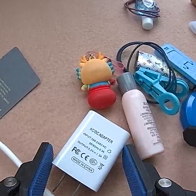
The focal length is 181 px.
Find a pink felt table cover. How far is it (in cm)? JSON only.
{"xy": [34, 16], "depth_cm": 19.6}
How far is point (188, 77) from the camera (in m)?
0.153
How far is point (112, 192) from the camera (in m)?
0.123
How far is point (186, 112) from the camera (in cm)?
14.3
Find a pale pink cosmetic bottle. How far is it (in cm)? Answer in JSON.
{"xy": [141, 122], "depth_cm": 12.9}
